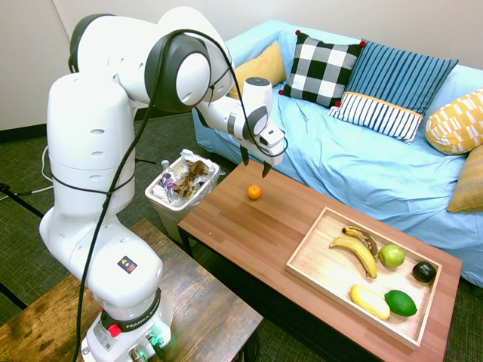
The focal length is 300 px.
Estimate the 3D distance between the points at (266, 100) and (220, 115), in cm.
13.3
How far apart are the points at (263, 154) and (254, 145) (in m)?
0.043
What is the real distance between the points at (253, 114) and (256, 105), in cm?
3.2
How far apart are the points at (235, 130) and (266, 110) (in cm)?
10.2
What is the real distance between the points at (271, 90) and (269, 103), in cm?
3.6
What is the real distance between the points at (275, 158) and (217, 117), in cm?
22.8
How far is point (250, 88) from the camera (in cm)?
80.4
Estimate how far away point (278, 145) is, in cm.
91.9
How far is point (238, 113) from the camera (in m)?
0.787
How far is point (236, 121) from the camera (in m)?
0.787
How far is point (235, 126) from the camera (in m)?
0.792
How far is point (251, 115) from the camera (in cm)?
78.1
